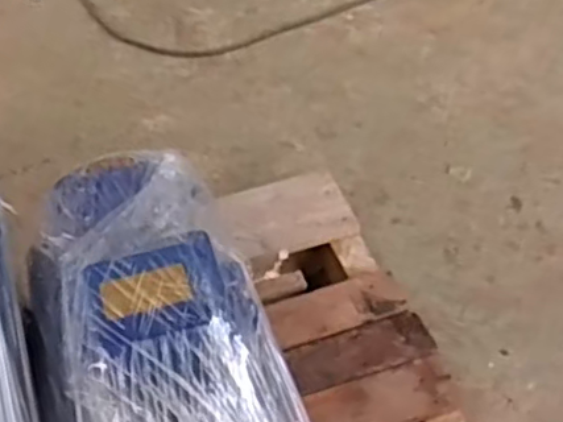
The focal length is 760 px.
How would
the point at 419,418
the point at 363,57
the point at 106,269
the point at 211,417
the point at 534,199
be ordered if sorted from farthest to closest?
the point at 363,57, the point at 534,199, the point at 419,418, the point at 106,269, the point at 211,417

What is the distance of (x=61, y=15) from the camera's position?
1.517 metres

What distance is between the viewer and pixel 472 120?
1.327 metres

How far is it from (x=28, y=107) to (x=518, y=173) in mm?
829

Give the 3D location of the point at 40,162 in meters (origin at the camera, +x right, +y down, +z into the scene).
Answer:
(-0.401, -0.081, 1.229)

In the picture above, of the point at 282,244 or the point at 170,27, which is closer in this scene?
the point at 282,244

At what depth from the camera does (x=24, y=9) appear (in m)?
1.536

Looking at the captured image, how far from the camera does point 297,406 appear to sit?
1.903ft

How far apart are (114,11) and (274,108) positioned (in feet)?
1.472

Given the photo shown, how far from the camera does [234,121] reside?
1304 millimetres

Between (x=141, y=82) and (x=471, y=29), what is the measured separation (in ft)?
2.057

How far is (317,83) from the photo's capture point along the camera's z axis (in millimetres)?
1376

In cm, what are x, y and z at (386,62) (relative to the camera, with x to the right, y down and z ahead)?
(18.5, -26.5, 142.3)

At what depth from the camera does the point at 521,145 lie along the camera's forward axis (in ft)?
4.223

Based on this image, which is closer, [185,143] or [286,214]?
[286,214]

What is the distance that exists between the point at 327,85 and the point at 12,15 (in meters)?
0.672

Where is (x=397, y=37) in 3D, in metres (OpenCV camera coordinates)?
(0.211, -0.321, 1.478)

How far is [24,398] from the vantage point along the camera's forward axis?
0.632m

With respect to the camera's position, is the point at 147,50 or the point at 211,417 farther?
the point at 147,50

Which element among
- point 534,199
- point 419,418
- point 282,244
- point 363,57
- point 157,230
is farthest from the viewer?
point 363,57

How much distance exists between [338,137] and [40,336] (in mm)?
718

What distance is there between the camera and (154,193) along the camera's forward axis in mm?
728

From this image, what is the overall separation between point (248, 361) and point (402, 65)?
954 mm
